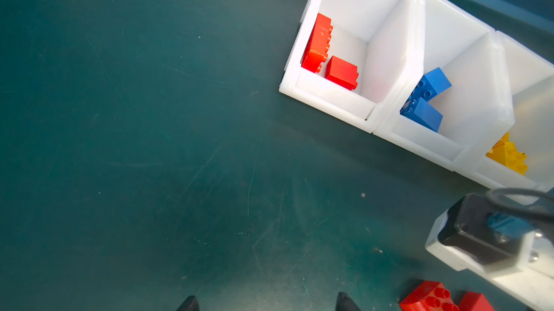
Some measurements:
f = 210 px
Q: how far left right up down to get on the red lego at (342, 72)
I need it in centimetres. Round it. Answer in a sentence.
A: Slide 9 cm right and 7 cm up.
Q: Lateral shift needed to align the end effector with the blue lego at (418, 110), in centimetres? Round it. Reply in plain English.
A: 19 cm right to line up with the blue lego at (418, 110).
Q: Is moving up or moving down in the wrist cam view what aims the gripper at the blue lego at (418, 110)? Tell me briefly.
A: Up from the camera's view.
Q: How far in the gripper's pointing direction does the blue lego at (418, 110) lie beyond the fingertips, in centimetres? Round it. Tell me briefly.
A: Estimated 20 cm.
